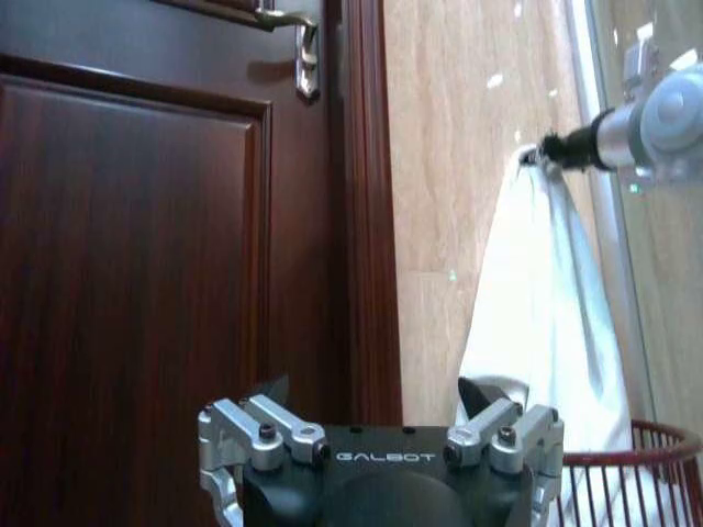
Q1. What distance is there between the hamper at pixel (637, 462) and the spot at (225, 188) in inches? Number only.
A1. 25.3

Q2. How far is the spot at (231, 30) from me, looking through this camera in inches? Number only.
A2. 26.9

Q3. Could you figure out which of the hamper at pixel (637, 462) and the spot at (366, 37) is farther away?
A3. spot at (366, 37)

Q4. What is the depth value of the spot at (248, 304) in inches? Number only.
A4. 24.1

